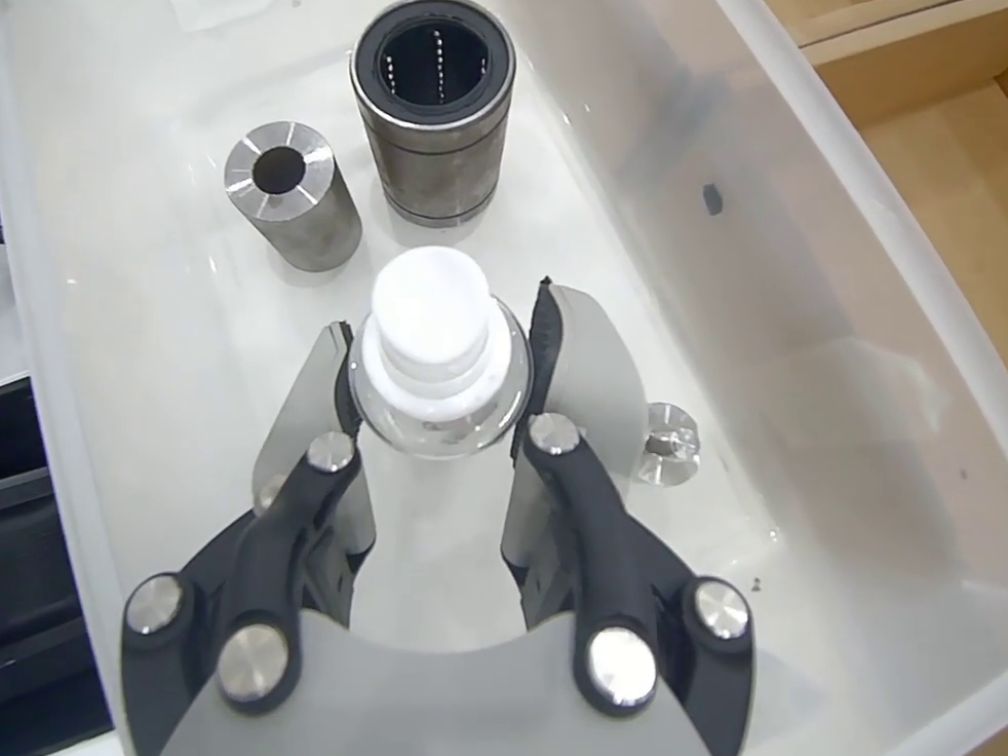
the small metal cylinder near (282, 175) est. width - 3 cm
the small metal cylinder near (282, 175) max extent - 6 cm
